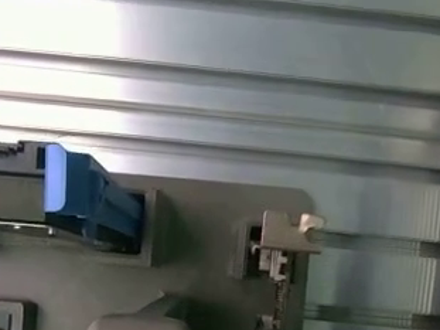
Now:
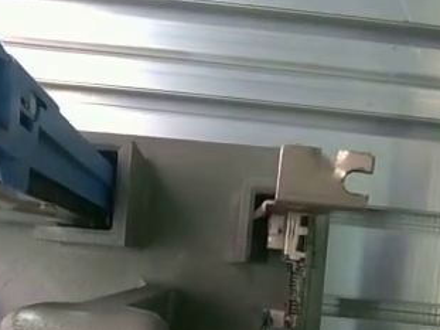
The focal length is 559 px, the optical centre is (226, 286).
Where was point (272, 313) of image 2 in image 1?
[263, 318]
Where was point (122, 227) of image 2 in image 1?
[148, 252]
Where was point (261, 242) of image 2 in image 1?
[254, 263]
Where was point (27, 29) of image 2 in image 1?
[68, 89]
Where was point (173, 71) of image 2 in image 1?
[185, 124]
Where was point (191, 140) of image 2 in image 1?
[200, 180]
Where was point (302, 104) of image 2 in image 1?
[288, 150]
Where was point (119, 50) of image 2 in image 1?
[142, 107]
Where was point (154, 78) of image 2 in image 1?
[170, 129]
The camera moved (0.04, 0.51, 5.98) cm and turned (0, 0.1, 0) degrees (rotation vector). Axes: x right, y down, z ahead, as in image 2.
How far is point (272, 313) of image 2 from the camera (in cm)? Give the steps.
Same point in image 1: (263, 318)
Lens distortion: small
With the camera's turn undone = (263, 318) rotated by (0, -0.1, 0) degrees = (262, 318)
Shift in x = 262 - 272 = -10 px
Pixels from centre = 262 - 226 = 36 px
Depth = (focal length × move right - pixels from centre × move ahead) / shift = (559 × 0.04 - 36 × 5.98) / (-10) = (22.36 - 215.28) / (-10) = -192.92 / (-10) = 19.3 cm
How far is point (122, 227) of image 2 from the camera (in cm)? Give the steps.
Same point in image 1: (148, 252)
Lens distortion: small
With the camera's turn undone = (148, 252) rotated by (0, -0.1, 0) degrees = (147, 252)
Shift in x = 147 - 122 = 25 px
Pixels from centre = 147 - 226 = -79 px
Depth = (focal length × move right - pixels from centre × move ahead) / shift = (559 × 0.04 - (-79) × 5.98) / 25 = (22.36 - (-472.42)) / 25 = 494.78 / 25 = 19.8 cm
